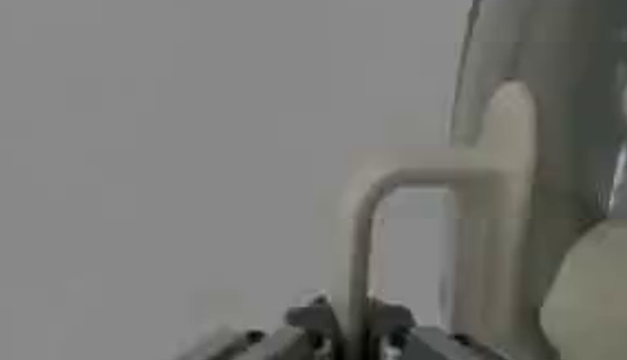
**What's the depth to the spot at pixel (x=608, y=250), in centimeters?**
It's 26.7cm away.

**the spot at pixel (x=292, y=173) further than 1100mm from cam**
Nope

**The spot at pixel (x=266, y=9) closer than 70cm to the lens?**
Yep

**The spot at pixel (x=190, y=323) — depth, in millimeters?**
About 543mm.

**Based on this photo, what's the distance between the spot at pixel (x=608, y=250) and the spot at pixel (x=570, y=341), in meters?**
Roughly 0.035m in a straight line.

